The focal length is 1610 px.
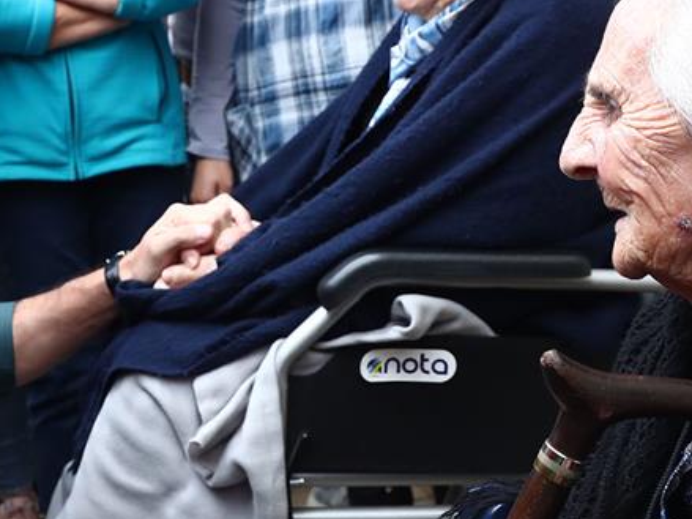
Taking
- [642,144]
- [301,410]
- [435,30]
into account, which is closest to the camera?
[642,144]

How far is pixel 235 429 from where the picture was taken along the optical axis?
2.75m

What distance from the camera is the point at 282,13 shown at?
148 inches

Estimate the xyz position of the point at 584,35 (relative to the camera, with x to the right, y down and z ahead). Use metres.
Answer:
(0.46, -0.43, 3.15)

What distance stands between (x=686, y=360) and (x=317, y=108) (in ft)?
6.10

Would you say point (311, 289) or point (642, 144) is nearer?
point (642, 144)

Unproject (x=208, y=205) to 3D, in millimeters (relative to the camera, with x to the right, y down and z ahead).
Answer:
(-267, -104, 3116)

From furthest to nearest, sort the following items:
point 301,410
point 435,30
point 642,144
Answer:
point 435,30 → point 301,410 → point 642,144

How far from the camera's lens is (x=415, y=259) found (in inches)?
106

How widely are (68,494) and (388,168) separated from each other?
86 cm

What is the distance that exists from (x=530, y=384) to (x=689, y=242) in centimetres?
113

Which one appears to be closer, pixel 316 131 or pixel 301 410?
pixel 301 410

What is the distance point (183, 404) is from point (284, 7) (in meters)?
1.31

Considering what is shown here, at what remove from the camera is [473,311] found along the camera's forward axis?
2889 millimetres

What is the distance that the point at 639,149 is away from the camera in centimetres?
181

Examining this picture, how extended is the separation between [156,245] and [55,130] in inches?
26.0

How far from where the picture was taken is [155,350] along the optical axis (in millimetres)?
2816

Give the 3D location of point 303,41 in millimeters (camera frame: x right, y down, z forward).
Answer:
(-99, -505, 3723)

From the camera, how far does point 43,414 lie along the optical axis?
11.5 feet

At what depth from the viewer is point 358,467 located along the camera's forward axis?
9.19 ft

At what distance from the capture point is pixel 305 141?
343cm

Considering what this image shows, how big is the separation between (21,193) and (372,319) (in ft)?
3.52

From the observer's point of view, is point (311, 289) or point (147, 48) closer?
point (311, 289)
